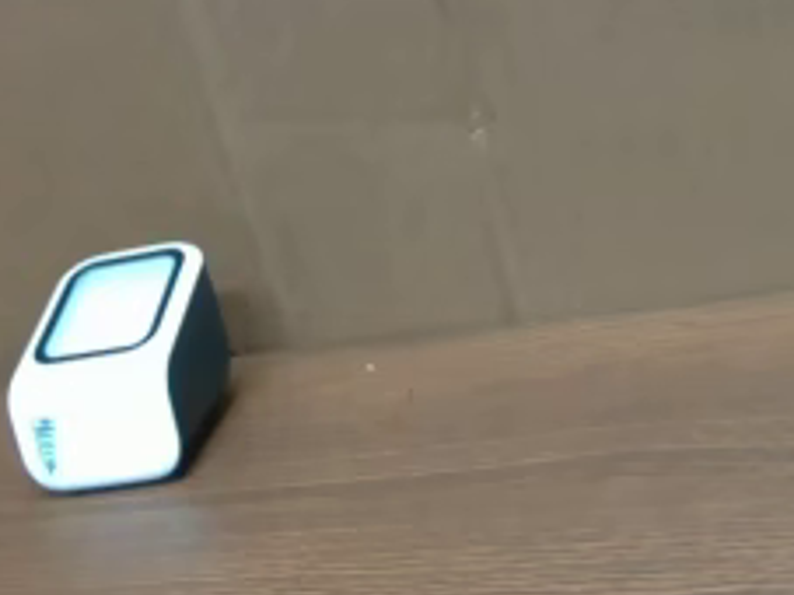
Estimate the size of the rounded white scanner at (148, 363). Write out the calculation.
Actual size ≈ 12.3 cm
Endpoints: (7, 392), (230, 347)
Size in pixels = √((230 - 7)² + (392 - 347)²) = 227 px
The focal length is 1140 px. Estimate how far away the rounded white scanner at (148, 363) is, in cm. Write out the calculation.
Distance from the camera = focal length · actual size / size in pixels = 1140 · 12.3 / 227 = 61.8 cm
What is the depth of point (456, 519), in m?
0.487
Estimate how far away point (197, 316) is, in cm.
60.8
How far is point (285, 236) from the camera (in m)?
0.677
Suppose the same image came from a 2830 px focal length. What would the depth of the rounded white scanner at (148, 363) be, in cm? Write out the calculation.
Distance from the camera = focal length · actual size / size in pixels = 2830 · 12.3 / 227 = 153.3 cm
